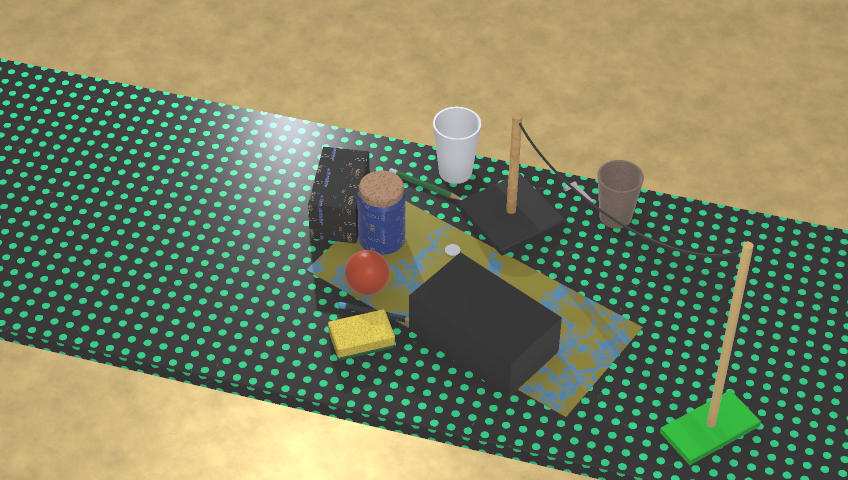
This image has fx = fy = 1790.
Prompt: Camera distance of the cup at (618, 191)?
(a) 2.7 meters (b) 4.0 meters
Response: (a)

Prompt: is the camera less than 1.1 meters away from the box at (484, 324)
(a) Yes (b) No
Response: (b)

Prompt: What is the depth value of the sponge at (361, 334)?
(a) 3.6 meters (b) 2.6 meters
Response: (b)

